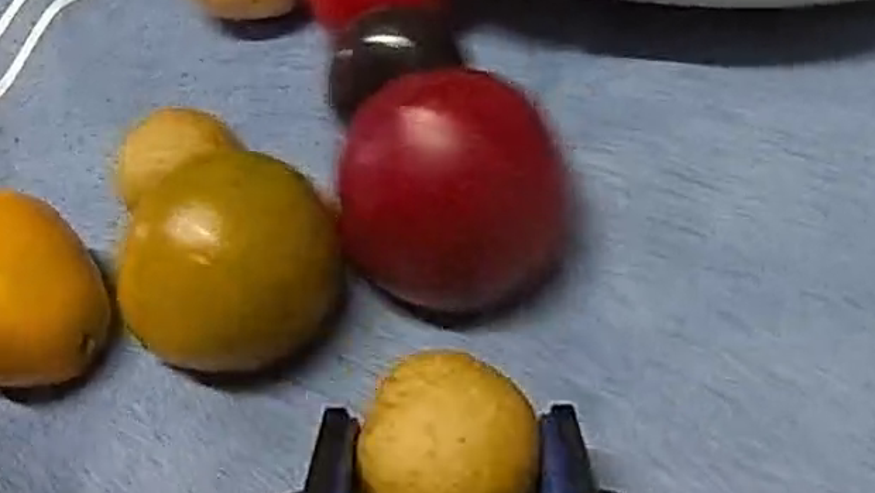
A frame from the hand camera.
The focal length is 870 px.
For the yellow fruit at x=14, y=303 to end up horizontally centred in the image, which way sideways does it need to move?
Right

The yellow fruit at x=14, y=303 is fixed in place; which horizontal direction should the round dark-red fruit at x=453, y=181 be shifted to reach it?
Left

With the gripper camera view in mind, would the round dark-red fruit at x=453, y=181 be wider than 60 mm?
No

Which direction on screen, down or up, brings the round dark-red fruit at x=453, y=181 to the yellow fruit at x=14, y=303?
Down

